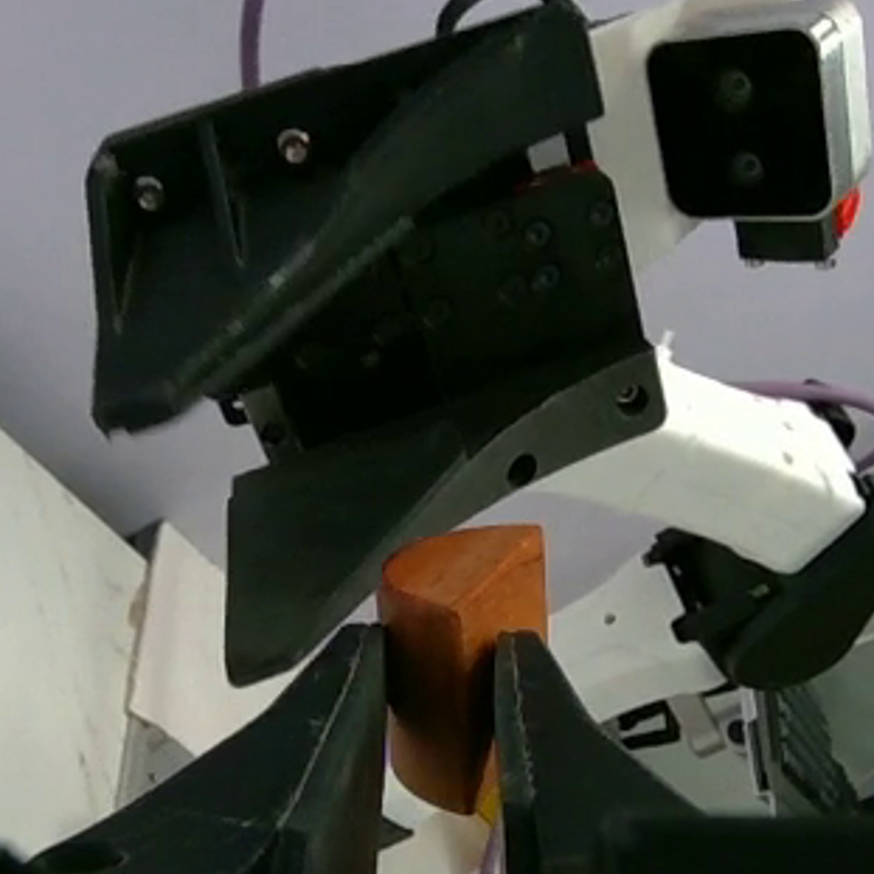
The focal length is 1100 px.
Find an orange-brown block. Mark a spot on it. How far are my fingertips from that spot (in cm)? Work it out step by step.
Where the fingertips would meet: pixel (429, 704), depth ≈ 14.8 cm
Orange-brown block: pixel (456, 659), depth ≈ 14.7 cm
Ahead = object depth − fingertip depth = 14.7 − 14.8 = -0.1 cm
Right of the fingertips ≈ 0.4 cm
Down from the fingertips ≈ -0.6 cm
Distance = √(ahead² + right² + down²) = √((-0.1)² + 0.4² + (-0.6)²) = 0.7 cm
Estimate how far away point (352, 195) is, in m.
0.219
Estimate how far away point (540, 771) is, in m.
0.093
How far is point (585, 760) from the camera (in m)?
0.095
